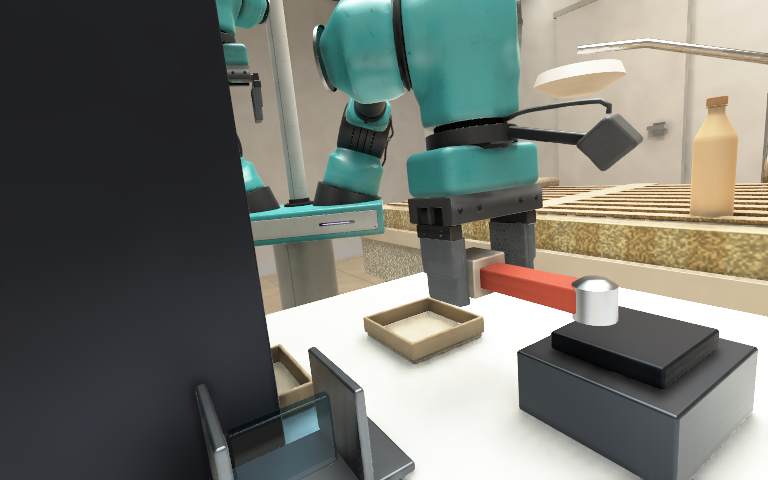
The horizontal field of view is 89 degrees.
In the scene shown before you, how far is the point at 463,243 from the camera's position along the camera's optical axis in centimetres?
28.2

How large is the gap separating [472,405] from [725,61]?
3486 mm

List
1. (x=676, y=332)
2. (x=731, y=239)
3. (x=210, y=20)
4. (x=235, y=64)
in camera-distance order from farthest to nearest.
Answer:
(x=731, y=239), (x=235, y=64), (x=676, y=332), (x=210, y=20)

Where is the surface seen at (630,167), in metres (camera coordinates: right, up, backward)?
(2.008, 0.591, -3.181)

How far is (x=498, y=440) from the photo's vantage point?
0.813ft

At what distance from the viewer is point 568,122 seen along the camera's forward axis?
3558 mm

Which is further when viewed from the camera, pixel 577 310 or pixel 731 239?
pixel 731 239

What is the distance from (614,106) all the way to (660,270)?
3007 mm

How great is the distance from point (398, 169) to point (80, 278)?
5228 mm

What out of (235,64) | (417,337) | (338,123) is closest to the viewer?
(417,337)

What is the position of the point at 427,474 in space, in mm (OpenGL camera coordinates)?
(25, -136, -226)

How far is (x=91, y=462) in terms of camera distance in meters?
0.205

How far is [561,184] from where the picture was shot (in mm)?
3724

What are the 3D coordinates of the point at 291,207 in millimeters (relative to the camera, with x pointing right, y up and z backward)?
(-256, 90, -1080)

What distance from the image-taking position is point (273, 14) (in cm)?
102.2

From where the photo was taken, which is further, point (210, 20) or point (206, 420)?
point (210, 20)

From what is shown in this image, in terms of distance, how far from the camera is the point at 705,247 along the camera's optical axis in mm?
721

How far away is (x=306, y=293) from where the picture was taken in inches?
41.99

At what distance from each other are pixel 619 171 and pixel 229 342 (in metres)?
3.711

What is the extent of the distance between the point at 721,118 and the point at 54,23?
98.5cm

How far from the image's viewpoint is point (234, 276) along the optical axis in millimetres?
234

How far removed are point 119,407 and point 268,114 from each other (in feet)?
14.862

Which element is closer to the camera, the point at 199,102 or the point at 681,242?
the point at 199,102
